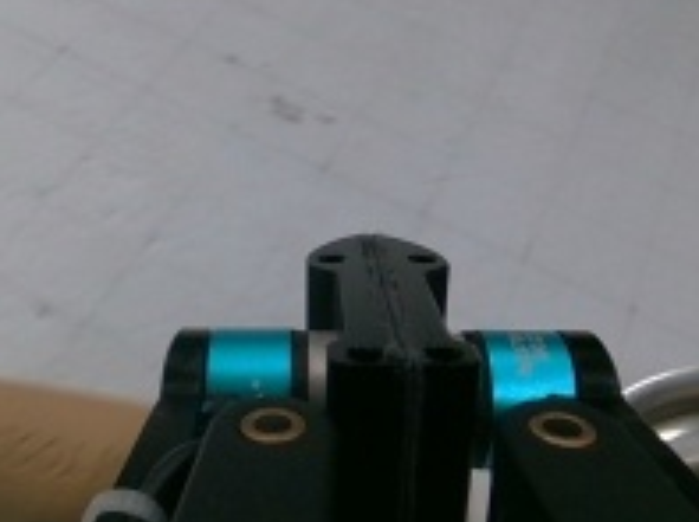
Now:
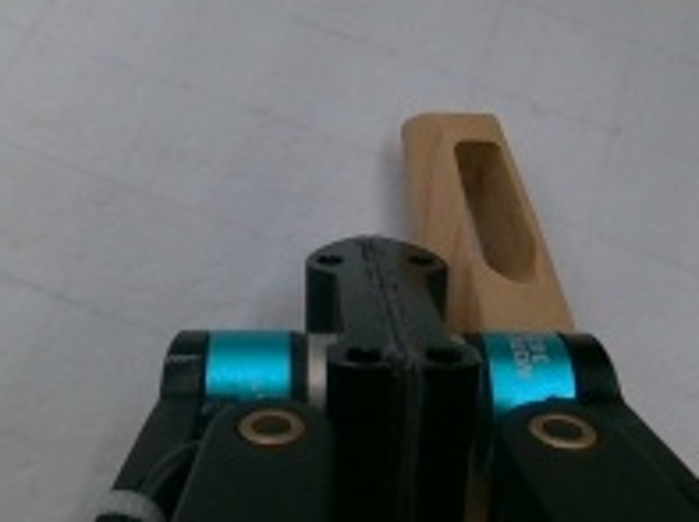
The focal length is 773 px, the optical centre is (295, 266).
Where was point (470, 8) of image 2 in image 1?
out of view
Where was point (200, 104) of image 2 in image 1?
out of view
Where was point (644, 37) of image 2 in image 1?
out of view
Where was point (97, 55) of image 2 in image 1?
out of view
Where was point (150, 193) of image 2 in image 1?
out of view
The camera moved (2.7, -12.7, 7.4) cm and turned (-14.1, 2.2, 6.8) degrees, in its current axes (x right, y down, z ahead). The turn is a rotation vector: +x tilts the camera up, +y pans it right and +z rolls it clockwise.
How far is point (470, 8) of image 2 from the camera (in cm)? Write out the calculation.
Match in image 1: out of view, so can't triangulate
Depth by eye ≈ 13.4 cm
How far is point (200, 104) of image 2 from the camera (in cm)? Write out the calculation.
Match in image 1: out of view, so can't triangulate
Depth by eye ≈ 12.3 cm
